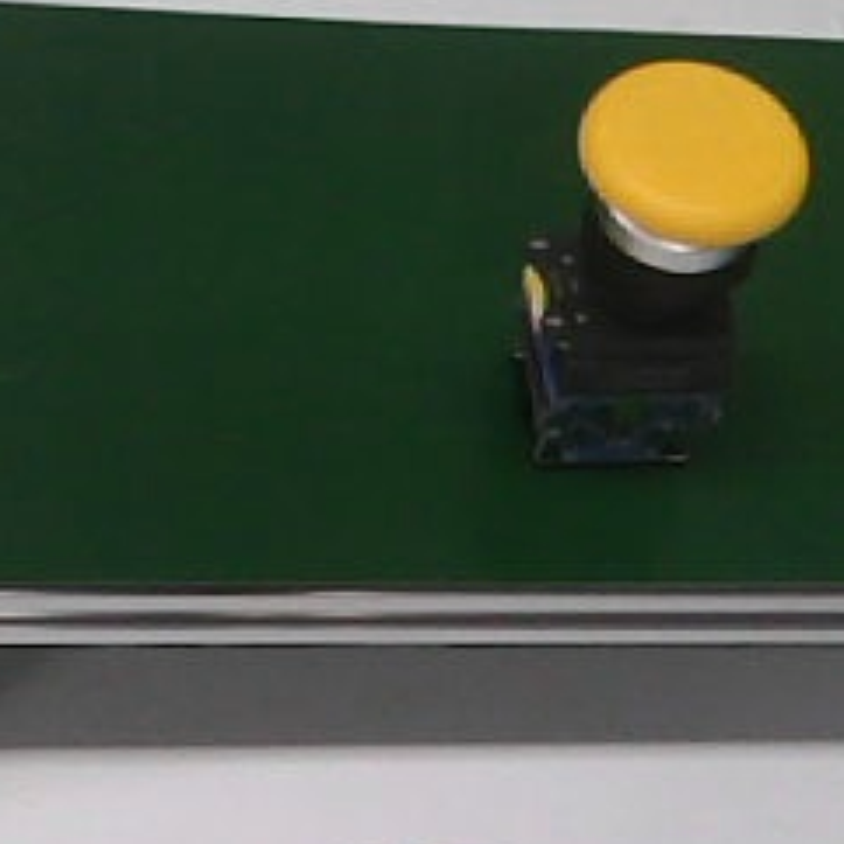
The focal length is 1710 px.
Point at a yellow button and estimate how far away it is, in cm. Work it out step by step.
Location: (688, 145)
Edges: (590, 101), (797, 205)
Apparent span = √((797 − 590)² + (205 − 101)²) = 232 px
Actual span ≈ 3.9 cm
Distance = focal length × actual span / apparent span = 1710 × 3.9 / 232 = 28.7 cm
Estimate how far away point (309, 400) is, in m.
0.338
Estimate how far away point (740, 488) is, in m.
0.339
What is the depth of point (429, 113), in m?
0.382
